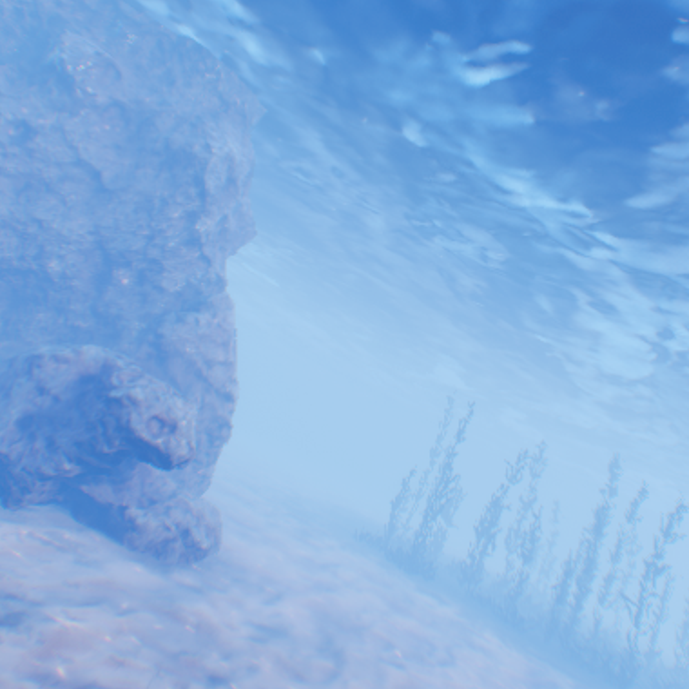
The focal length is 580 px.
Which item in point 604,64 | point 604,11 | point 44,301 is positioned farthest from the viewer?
point 44,301

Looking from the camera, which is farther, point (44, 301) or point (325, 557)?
point (325, 557)

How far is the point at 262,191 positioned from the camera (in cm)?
2915

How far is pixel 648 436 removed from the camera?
40.9m

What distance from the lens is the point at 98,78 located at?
54.6 feet

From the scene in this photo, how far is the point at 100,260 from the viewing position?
663 inches

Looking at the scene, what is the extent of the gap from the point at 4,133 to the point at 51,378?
7.15m

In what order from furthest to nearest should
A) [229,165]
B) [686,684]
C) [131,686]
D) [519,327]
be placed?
1. [519,327]
2. [686,684]
3. [229,165]
4. [131,686]

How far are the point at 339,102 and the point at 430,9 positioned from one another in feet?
19.6

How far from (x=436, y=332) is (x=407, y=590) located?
21526 mm

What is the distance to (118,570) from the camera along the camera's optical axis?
11600 millimetres

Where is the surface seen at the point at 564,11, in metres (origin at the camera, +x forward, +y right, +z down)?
(10.31, 4.41, -6.68)

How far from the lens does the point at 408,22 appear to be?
12.8m

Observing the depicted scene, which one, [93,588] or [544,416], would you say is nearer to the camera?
[93,588]

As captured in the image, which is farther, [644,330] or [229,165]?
[644,330]

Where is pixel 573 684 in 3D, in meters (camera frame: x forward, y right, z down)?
(18.36, 7.04, 10.07)

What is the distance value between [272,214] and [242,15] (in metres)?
16.4

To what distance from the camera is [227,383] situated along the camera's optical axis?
17525 mm

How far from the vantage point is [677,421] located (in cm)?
3405

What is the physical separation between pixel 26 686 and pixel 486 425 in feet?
232

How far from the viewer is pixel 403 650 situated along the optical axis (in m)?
14.3

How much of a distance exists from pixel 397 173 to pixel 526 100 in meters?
7.49

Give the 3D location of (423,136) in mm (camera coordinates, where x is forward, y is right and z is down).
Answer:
(17248, 2488, -6527)
